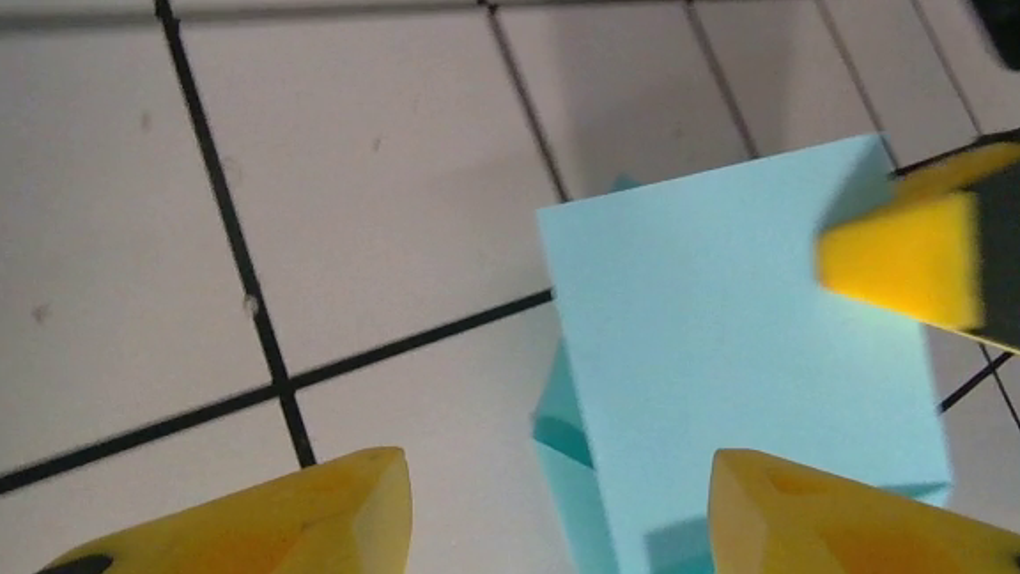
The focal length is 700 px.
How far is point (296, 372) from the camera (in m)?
0.169
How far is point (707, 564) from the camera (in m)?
0.178
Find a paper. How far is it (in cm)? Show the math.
Pixel: (705, 337)
Opposite edges: (541, 443), (928, 363)
Size in the image = √((928 - 541)² + (443 - 363)²) = 395 px
Real size ≈ 10.9 cm
Depth = focal length × real size / size in the image = 700 × 10.9 / 395 = 19.3 cm
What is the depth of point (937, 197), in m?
0.169
